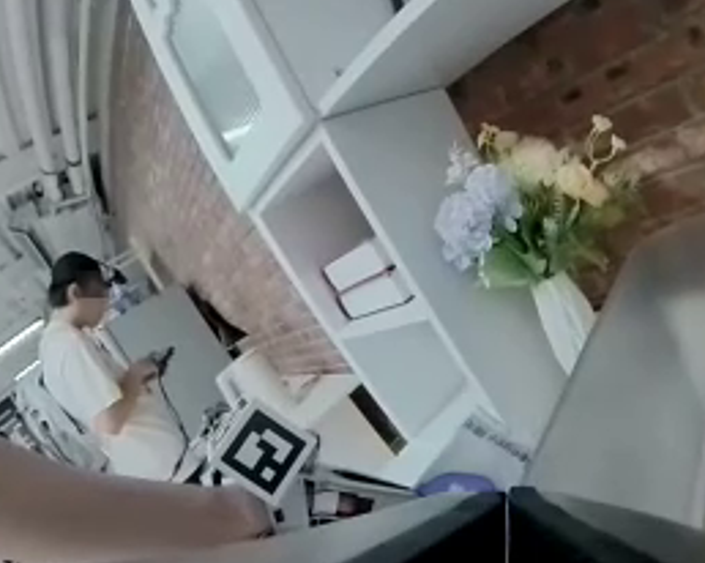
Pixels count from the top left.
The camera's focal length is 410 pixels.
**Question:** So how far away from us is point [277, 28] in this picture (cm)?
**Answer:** 45.8 centimetres.

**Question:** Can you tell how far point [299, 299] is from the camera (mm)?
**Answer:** 1562 millimetres.

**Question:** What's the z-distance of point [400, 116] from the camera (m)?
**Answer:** 0.519 metres.

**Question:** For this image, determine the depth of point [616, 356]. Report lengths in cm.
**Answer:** 24.3 centimetres.

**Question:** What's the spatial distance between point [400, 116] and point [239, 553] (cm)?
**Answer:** 52.1 centimetres.

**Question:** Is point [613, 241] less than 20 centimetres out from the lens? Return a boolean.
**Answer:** False

